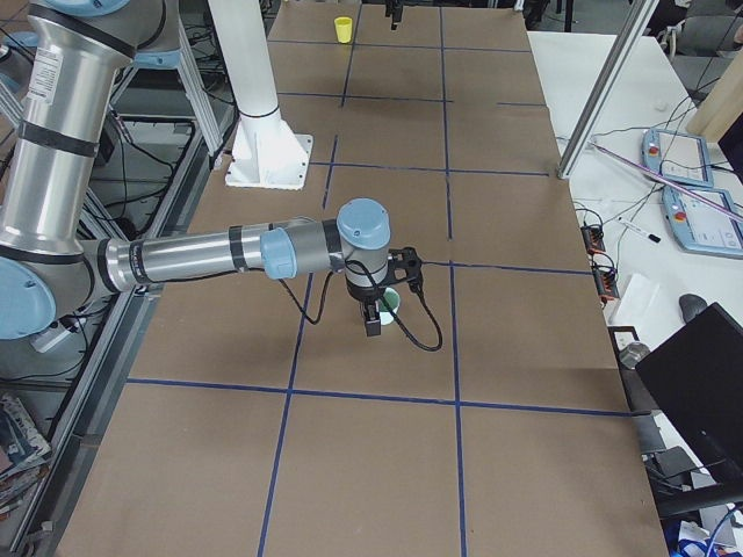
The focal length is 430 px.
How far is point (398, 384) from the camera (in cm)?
103.1
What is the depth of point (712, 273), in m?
1.35
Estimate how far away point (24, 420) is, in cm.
160.4
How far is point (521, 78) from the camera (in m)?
1.79
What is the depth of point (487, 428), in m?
0.97
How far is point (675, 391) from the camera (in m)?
0.90
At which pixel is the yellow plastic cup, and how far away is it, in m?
(343, 23), 1.894 m
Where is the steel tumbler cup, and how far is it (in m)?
(632, 354), 1.084 m
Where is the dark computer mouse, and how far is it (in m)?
(690, 304), 1.250 m
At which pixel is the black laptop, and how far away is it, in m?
(697, 375), 0.826 m
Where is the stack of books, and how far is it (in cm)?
(24, 453), 151.3 cm
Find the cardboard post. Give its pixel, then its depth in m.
(721, 106), 1.601 m
